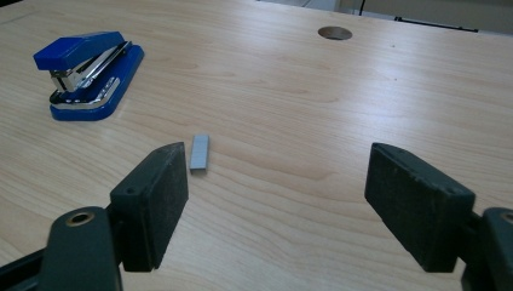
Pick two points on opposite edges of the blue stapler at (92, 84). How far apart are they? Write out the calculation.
Actual size ≈ 8.0 cm
Opposite edges: (86, 34), (97, 119)
Apparent size = √((97 − 86)² + (119 − 34)²) = 86 px
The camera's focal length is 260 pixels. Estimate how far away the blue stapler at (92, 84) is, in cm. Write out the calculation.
Depth = focal length × actual size / apparent size = 260 × 8.0 / 86 = 24.2 cm
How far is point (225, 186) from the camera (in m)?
0.194
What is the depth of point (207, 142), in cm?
21.6
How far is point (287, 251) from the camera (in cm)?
16.0
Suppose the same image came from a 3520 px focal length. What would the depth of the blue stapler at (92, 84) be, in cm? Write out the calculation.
Depth = focal length × actual size / apparent size = 3520 × 8.0 / 86 = 327.4 cm
